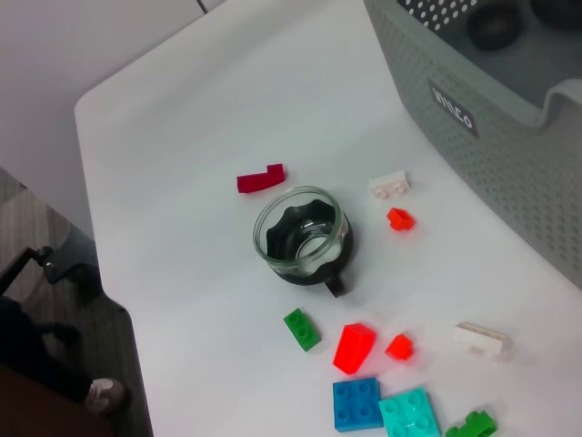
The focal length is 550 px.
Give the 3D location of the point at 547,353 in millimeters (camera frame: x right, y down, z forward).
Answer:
(159, 84, 352)

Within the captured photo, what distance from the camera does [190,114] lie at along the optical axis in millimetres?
677

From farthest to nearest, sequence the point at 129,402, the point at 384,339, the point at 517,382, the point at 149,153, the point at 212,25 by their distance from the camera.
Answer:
the point at 129,402 > the point at 212,25 > the point at 149,153 > the point at 384,339 > the point at 517,382

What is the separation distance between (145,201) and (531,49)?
419mm

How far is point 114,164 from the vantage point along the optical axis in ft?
2.253

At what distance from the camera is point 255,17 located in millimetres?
742

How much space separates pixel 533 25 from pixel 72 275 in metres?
1.611

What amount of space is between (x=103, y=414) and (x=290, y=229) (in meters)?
1.174

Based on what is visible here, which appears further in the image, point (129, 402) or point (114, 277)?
point (129, 402)

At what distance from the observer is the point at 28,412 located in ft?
3.711

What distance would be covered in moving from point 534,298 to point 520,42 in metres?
0.253

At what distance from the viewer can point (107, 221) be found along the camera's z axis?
62.6 cm

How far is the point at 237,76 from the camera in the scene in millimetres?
682

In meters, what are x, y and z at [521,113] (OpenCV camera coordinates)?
(0.108, -0.052, 0.267)

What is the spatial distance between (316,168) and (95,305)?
1.391 metres

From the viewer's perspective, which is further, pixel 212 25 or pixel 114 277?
pixel 212 25

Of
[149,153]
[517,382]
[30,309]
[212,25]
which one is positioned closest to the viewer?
[517,382]

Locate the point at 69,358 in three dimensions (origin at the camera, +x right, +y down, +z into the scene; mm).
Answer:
(-672, 405, 1647)

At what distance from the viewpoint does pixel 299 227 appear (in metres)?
0.474

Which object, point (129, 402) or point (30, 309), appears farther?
point (30, 309)

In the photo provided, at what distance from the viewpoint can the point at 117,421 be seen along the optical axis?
1.434 meters

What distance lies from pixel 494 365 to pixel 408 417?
0.065 m

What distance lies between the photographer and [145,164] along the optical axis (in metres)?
0.658
